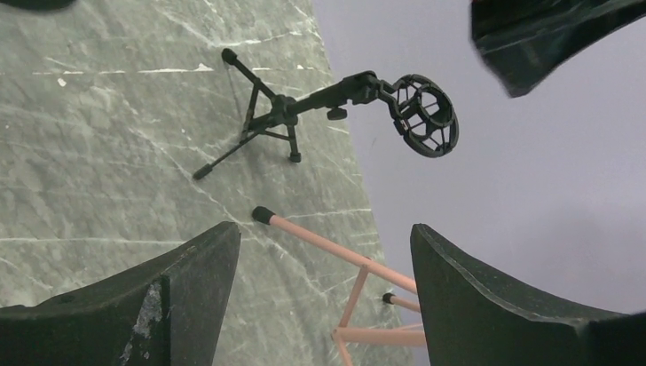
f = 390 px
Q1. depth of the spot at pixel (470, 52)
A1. Approx. 581 mm.

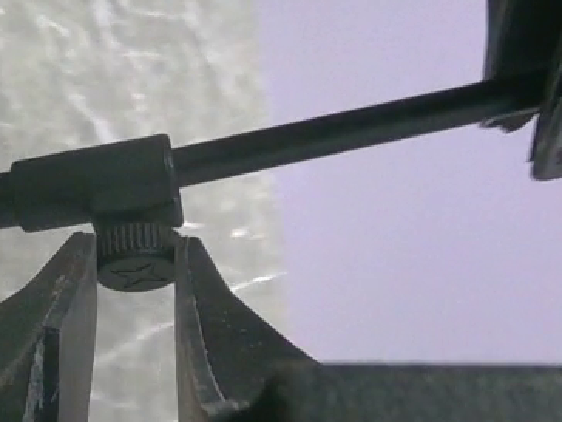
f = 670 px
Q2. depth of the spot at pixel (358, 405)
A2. Approx. 34 mm.

